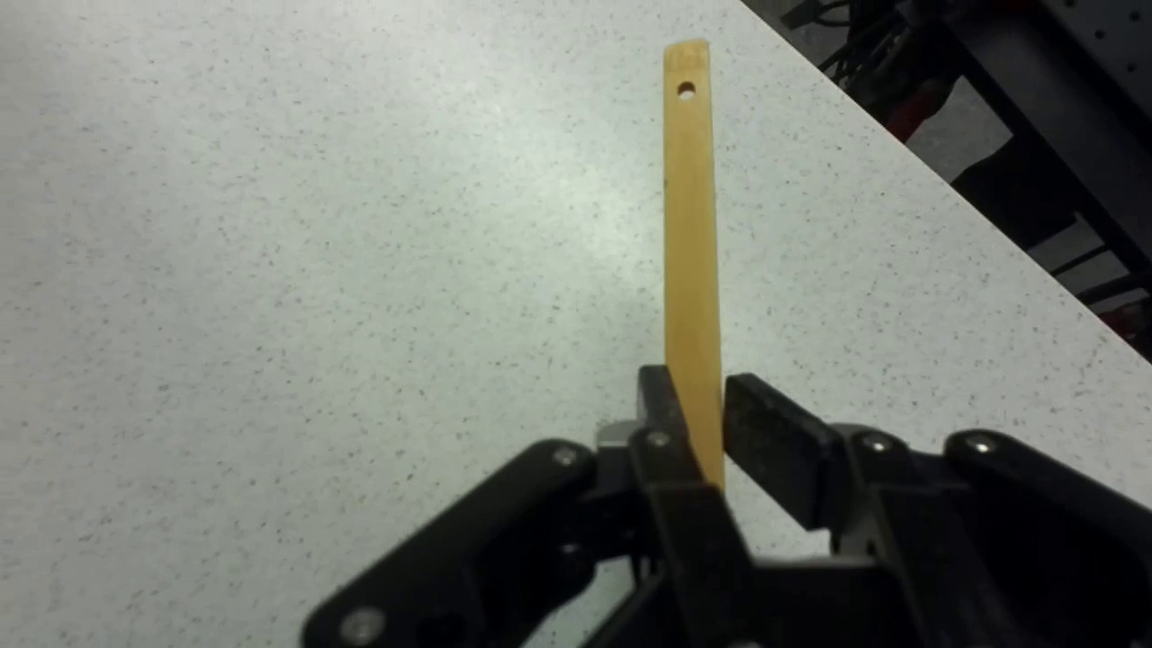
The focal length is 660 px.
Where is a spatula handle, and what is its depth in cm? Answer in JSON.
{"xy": [691, 208], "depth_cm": 17.2}
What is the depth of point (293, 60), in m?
0.299
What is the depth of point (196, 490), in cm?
24.5
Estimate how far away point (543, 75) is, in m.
0.296
